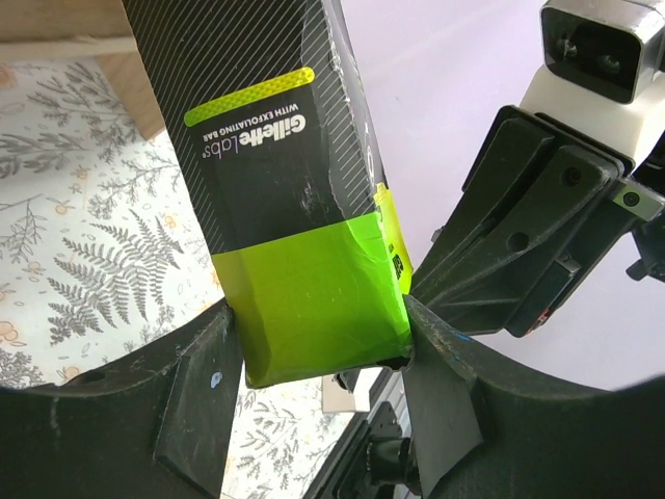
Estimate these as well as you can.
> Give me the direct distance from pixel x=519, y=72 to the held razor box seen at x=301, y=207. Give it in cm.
About 62.6 centimetres.
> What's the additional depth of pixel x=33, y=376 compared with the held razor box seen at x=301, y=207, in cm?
About 18.8 centimetres.
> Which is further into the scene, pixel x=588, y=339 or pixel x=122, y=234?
Pixel x=588, y=339.
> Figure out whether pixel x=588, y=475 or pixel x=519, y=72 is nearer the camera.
Pixel x=588, y=475.
